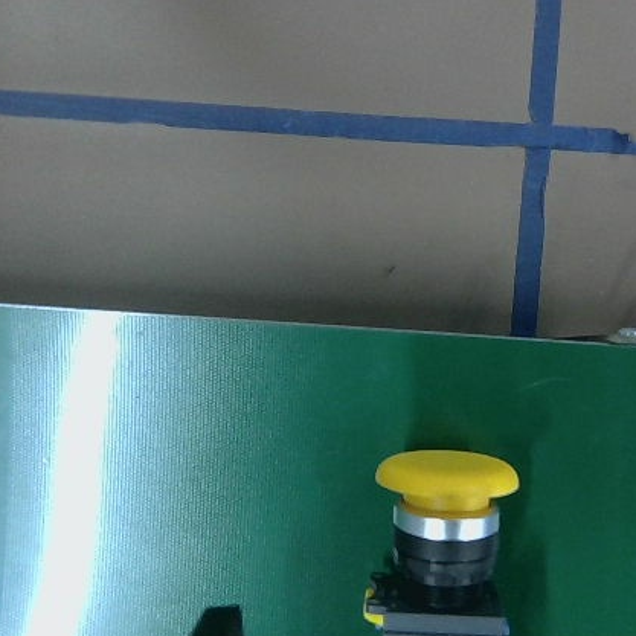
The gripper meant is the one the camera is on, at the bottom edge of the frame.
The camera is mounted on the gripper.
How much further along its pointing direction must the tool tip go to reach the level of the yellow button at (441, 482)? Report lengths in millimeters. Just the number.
37
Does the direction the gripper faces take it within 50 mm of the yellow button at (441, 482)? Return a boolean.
True
